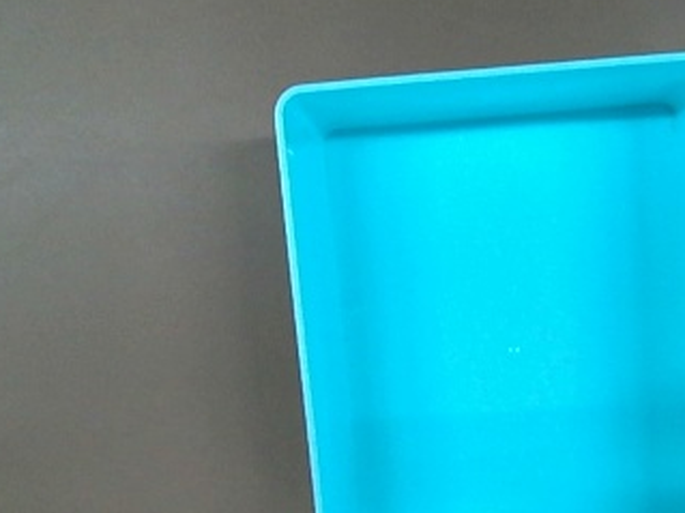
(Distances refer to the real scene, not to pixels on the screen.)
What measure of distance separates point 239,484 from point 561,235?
9.47 inches

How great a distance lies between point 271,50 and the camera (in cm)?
48.1

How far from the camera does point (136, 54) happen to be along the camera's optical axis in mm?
490

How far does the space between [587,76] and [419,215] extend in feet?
0.411

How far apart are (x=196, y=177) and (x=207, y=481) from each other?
0.180 metres

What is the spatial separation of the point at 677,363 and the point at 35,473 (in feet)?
1.273

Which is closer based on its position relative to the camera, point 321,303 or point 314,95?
point 314,95

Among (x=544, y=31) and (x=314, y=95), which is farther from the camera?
(x=544, y=31)

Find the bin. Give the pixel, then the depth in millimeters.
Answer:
(527, 368), 474 millimeters

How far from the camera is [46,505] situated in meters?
0.511

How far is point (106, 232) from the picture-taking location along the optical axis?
1.632 feet

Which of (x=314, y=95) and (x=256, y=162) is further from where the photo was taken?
(x=256, y=162)

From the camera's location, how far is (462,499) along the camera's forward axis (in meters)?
0.481

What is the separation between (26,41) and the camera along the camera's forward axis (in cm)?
49.7

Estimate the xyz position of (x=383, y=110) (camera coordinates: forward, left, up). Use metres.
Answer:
(0.440, -0.022, 0.075)

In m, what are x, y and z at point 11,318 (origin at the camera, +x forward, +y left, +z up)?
(0.506, 0.193, -0.038)

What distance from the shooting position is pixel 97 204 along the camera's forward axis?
49.7 cm

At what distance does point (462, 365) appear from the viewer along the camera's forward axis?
478 millimetres
